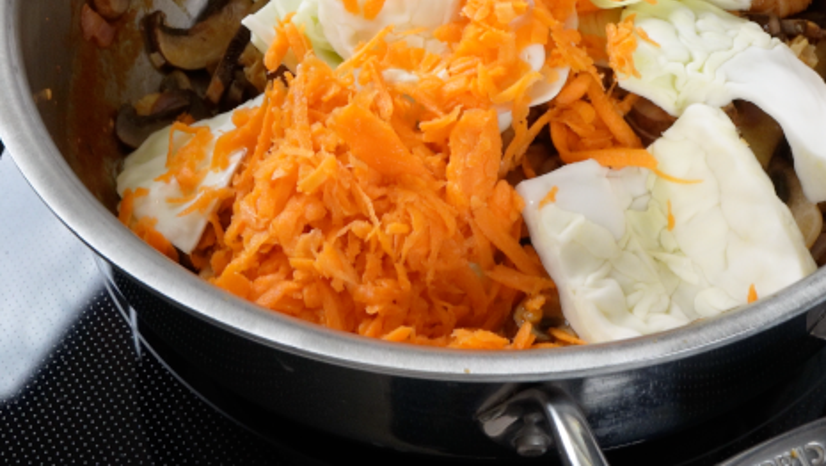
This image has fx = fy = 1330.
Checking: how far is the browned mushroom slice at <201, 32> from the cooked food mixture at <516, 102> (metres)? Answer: Approx. 0.115 metres.
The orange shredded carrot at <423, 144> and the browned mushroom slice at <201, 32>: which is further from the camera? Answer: The browned mushroom slice.
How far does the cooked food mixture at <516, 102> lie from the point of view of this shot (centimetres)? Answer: Approx. 36.3 centimetres.
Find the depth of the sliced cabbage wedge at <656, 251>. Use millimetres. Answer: Approx. 356 millimetres.
